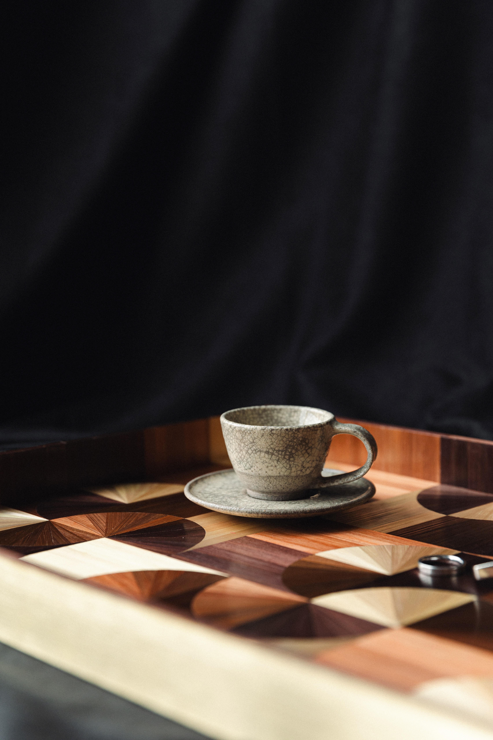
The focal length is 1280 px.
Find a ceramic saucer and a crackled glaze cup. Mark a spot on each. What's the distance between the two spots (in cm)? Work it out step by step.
Ceramic saucer: at (245, 505), depth ≈ 89.6 cm
Crackled glaze cup: at (287, 450), depth ≈ 88.9 cm
Offset across the image ≈ 4.9 cm
Depth offset = 89.6 - 88.9 = 0.7 cm
Distance = sqrt(offset across the image^2 + depth offset^2) = sqrt(4.9^2 + 0.7^2) = 4.9 cm
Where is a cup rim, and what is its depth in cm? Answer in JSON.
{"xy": [277, 406], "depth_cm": 97.0}
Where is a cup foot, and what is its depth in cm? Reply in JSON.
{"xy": [281, 496], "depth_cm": 91.4}
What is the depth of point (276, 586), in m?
0.78
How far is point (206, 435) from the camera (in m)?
1.10
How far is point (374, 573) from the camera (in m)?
0.80
